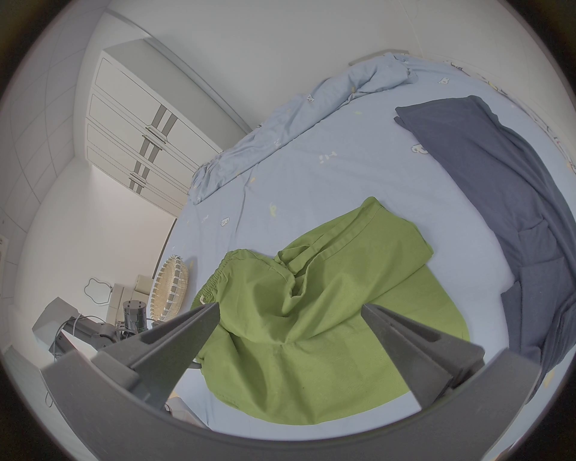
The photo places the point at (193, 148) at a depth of 1.109m.
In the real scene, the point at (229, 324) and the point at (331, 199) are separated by 0.317m, point to point.
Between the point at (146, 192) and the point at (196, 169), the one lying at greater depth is the point at (146, 192).
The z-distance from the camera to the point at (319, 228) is 0.281m.
